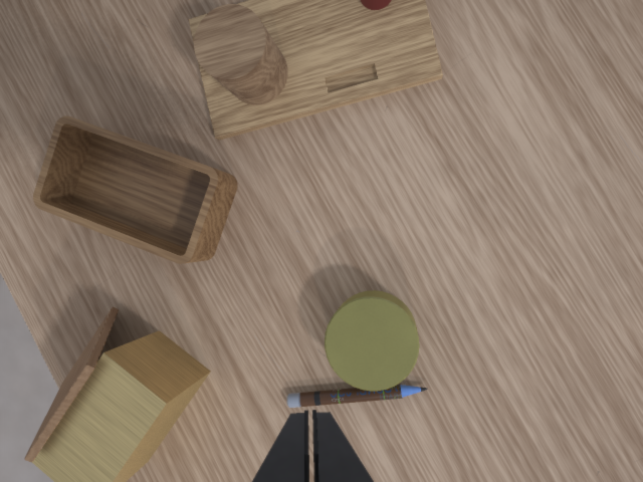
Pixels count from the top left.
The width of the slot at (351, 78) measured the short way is 1.0 cm.
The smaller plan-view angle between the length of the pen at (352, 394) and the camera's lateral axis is 8°.
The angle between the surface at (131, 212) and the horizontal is 0°.
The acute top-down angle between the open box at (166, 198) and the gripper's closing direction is 21°.
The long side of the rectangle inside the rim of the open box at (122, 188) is 10.0 cm.
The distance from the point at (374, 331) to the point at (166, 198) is 15.8 cm.
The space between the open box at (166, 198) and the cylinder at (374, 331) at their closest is 8.7 cm.
